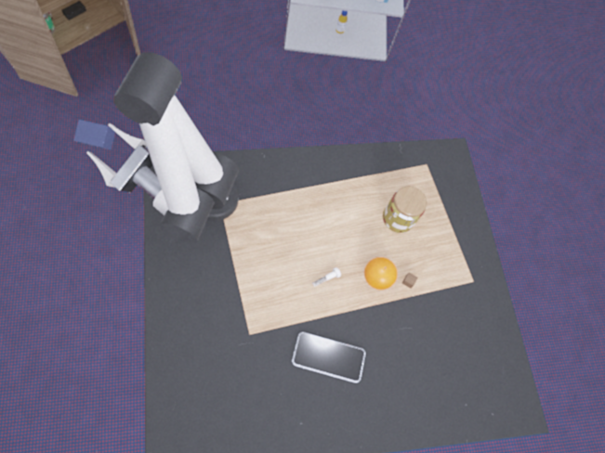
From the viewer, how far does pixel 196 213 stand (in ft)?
3.742

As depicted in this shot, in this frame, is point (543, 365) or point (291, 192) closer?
point (291, 192)

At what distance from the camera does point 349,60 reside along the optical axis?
266.4cm

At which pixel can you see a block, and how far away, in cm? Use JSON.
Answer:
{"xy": [94, 135], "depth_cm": 119.1}

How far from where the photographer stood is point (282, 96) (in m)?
2.537

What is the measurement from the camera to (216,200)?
3.912ft

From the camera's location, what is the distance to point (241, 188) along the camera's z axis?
4.386 ft

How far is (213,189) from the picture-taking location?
116.9 cm

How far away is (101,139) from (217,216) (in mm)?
315

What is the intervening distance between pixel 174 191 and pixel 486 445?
1.618 m

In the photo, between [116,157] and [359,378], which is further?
[116,157]

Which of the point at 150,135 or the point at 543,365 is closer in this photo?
the point at 150,135

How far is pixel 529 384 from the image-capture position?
4.063 ft

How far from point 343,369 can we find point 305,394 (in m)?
0.099

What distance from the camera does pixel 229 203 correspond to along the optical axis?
4.194ft

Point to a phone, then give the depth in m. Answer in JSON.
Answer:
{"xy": [329, 357], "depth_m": 1.199}

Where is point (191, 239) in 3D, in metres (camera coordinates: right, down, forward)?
(-0.243, 0.029, 1.165)

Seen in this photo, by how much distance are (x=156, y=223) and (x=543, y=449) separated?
1.706 meters

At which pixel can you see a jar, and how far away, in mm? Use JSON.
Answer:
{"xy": [404, 209], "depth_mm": 1242}

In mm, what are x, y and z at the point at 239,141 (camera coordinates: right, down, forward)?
(-290, -389, 2416)
